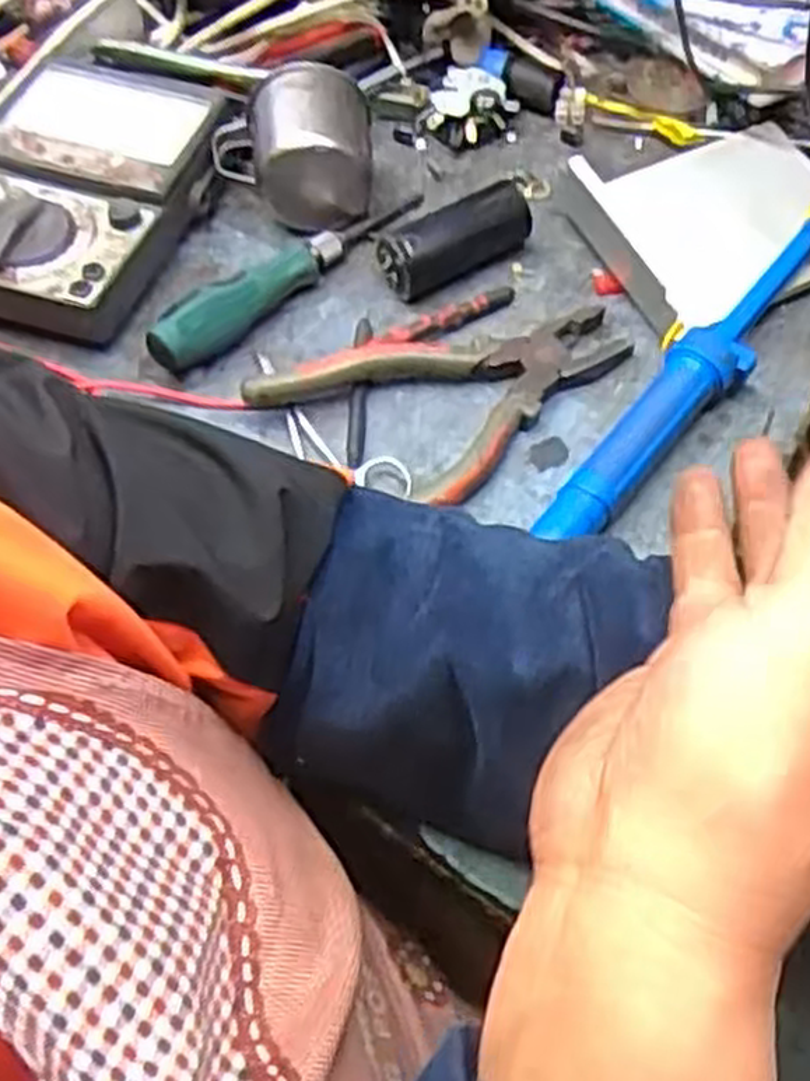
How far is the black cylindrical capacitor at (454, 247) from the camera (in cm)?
59.1
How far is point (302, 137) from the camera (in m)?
0.569
